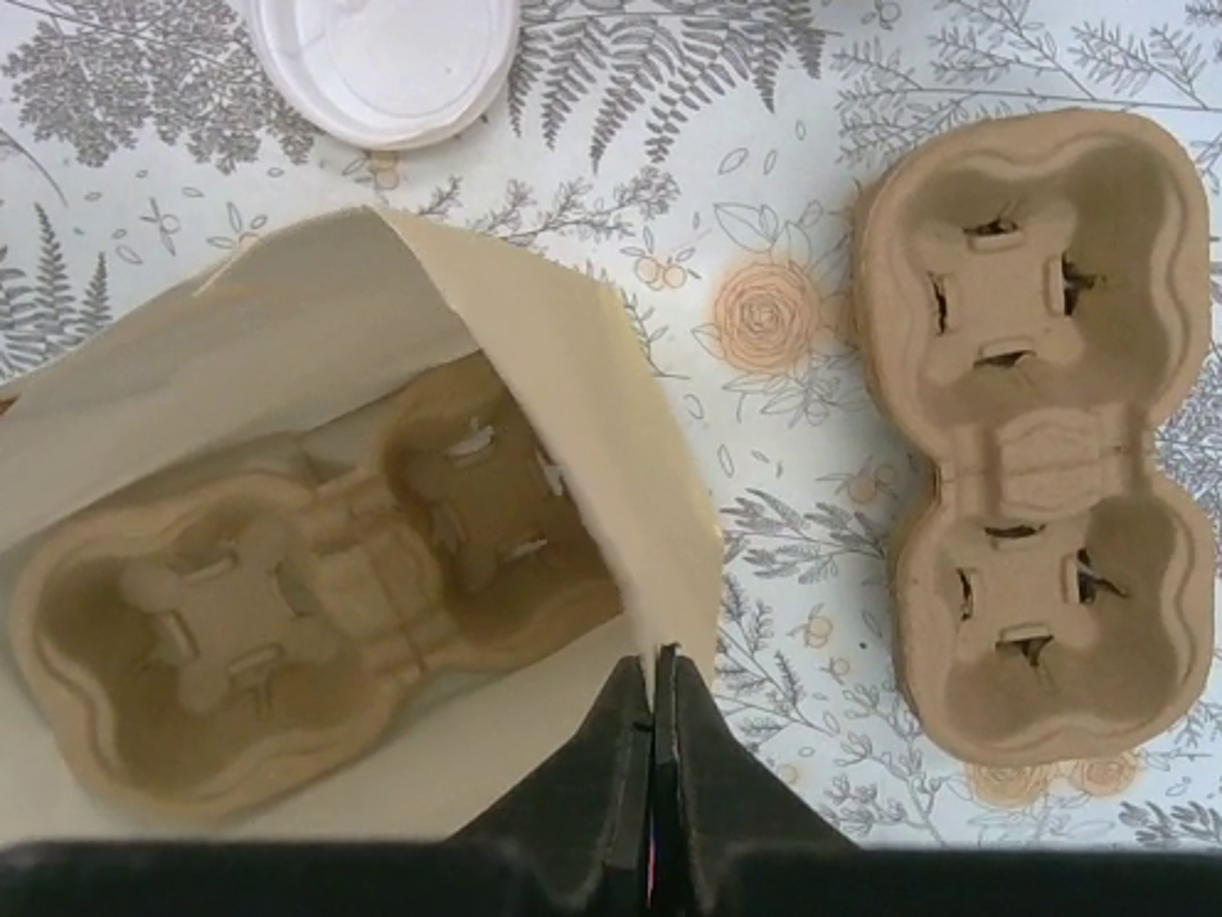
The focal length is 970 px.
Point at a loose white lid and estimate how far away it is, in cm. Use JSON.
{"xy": [383, 40], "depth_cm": 33.2}
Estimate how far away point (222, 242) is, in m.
0.364
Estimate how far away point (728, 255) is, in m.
0.361
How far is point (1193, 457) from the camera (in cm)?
37.9
